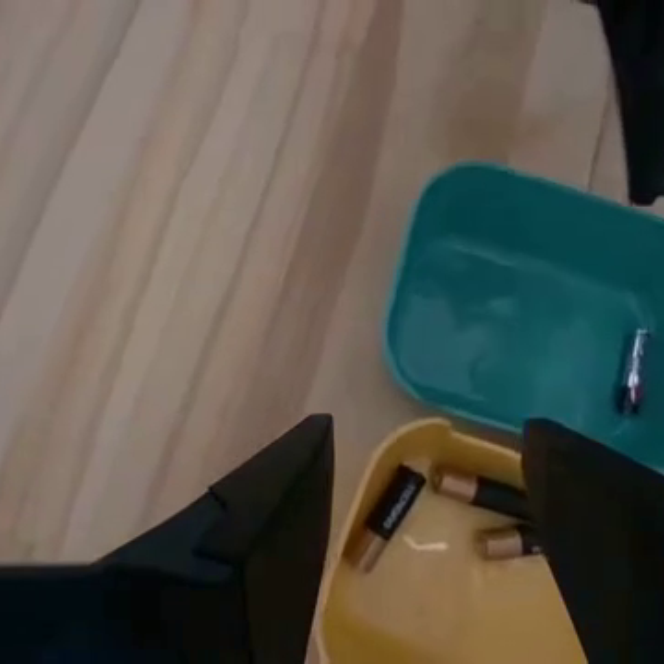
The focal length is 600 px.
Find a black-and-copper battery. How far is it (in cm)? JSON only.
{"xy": [386, 517], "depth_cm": 26.1}
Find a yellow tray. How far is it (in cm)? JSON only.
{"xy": [443, 607], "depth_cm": 26.5}
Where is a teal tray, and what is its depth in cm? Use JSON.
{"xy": [541, 270], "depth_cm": 30.4}
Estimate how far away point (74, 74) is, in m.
0.291
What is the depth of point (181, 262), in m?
0.282
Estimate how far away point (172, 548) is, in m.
0.060
